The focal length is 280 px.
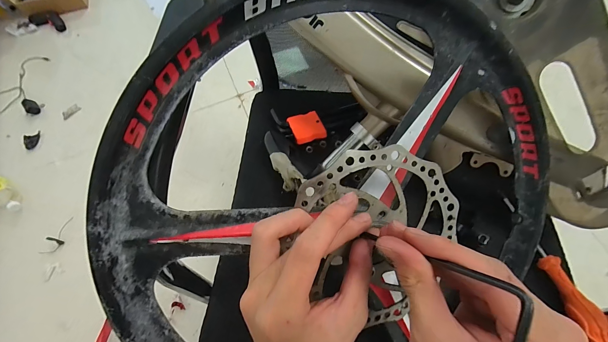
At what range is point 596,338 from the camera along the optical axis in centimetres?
30.1

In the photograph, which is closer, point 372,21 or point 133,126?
point 133,126

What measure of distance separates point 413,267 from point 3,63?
68.63 inches

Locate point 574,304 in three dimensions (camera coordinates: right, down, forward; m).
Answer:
(0.310, 0.153, 0.317)

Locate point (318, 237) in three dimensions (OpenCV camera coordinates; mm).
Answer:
(8, 38, 158)

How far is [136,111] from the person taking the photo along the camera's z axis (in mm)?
188

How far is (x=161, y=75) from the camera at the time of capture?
18.7cm

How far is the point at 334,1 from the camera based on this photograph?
0.701 ft

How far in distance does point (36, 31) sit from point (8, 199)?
82.3 centimetres

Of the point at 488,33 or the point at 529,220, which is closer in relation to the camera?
the point at 488,33

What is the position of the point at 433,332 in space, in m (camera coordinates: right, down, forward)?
(0.069, 0.086, 0.147)

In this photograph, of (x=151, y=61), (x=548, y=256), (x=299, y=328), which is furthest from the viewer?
(x=548, y=256)

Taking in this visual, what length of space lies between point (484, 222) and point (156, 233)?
15.04 inches

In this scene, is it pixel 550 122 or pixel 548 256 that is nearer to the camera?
pixel 550 122

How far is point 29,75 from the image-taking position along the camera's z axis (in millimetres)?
1146

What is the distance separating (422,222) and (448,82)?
12.6 centimetres

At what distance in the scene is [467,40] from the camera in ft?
0.791

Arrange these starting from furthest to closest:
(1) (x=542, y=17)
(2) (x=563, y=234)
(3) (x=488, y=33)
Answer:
1. (2) (x=563, y=234)
2. (1) (x=542, y=17)
3. (3) (x=488, y=33)

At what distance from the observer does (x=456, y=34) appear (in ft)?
0.785

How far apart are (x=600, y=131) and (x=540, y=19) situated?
5.30 inches

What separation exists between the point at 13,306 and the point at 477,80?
1256mm

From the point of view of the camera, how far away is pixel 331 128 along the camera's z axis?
467mm

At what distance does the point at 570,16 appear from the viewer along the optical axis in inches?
10.99
